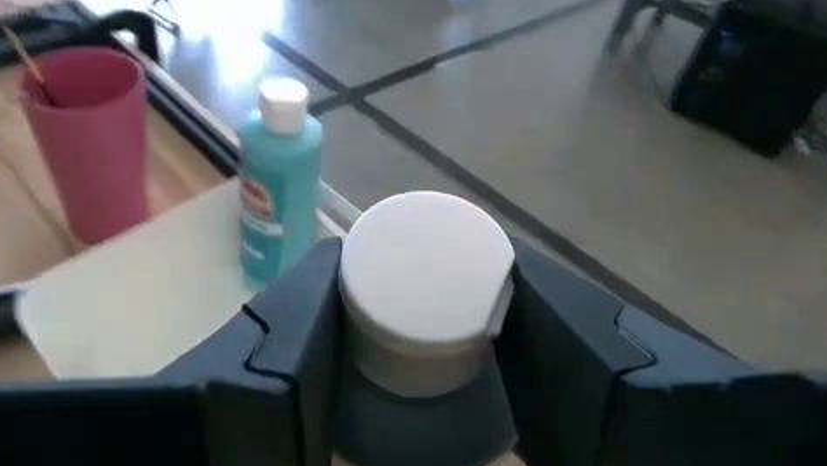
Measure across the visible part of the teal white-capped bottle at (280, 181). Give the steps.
Real size ~ 4.6 cm
Opposite edges: (241, 183), (318, 181)
Size in the image = sqrt((318 - 241)**2 + (183 - 181)**2) = 77 px
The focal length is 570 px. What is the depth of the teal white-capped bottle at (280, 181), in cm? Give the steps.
Depth = focal length * real size / size in the image = 570 * 4.6 / 77 = 34.1 cm
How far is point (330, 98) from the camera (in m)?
2.153
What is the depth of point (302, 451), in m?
0.066
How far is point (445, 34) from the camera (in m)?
2.684
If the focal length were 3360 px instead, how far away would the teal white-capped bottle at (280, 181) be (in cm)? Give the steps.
Depth = focal length * real size / size in the image = 3360 * 4.6 / 77 = 200.7 cm
